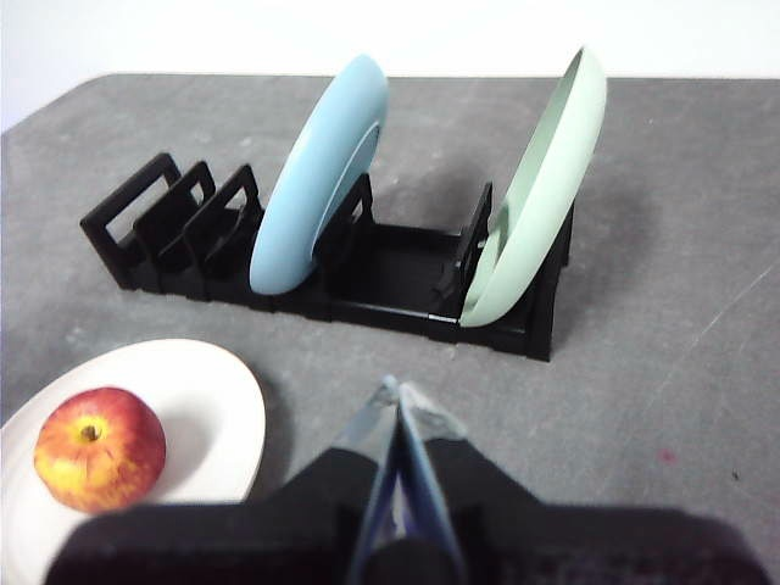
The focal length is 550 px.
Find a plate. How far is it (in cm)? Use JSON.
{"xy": [334, 149], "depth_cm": 34.4}
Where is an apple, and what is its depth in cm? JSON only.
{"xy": [101, 444], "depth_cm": 31.9}
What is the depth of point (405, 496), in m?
0.110
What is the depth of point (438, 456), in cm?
9.3
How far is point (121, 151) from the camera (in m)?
0.732
